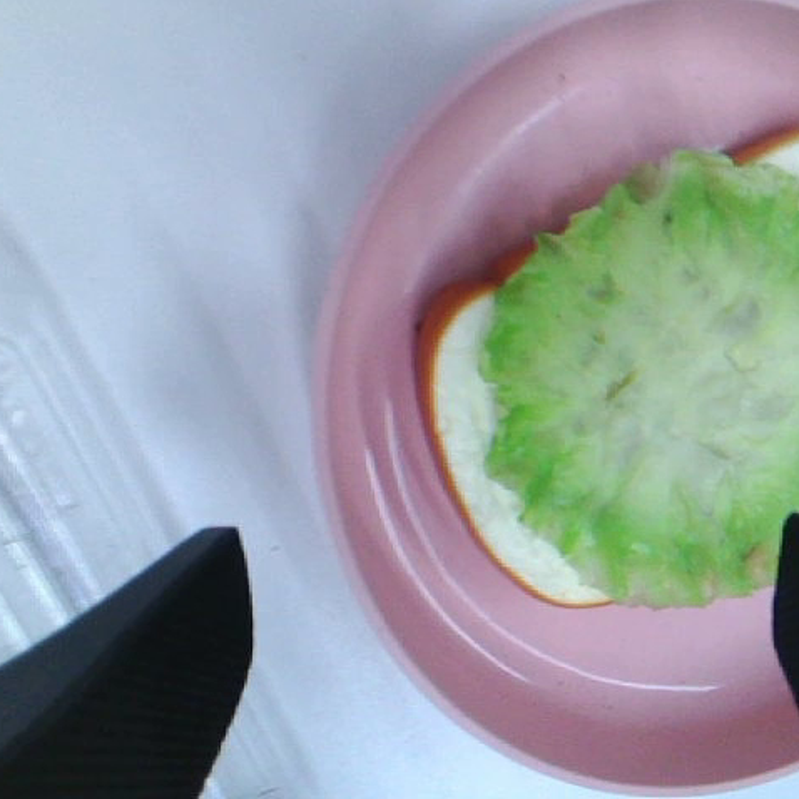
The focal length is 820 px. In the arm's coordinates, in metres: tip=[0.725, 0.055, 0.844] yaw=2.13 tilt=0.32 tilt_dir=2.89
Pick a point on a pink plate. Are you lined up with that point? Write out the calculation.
Pink plate: pixel (614, 697)
Spot straight below the gripper: (410, 425)
Gap right in the image ≈ 0.060 m
Gap up in the image ≈ -0.083 m
Image right, in the arm's axes = (cos(yaw), sin(yaw)) = (cos(2.13), sin(2.13)) = (-0.531, 0.848)
Image up, in the arm's axes = (-sin(yaw), cos(yaw)) = (-0.848, -0.531)
Move = gap right × image right + gap up × image up = 0.060 × (-0.531, 0.848) + (-0.083) × (-0.848, -0.531) = (0.039, 0.095) m
New position = tip + move = (0.725, 0.055) + (0.039, 0.095) = (0.764, 0.150) m
Distance to move = √(0.039² + 0.095²) = 0.103 m
Lined up (within 0.02 m)? 0.103 ≥ 0.02, so no
